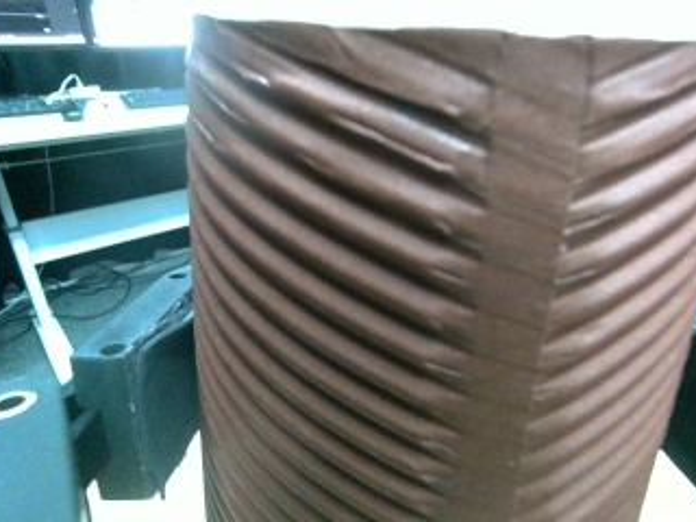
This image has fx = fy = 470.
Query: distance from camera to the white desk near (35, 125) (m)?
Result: 1.22 m.
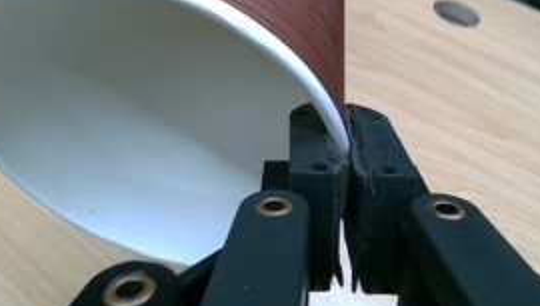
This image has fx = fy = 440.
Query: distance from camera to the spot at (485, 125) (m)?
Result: 0.32 m.
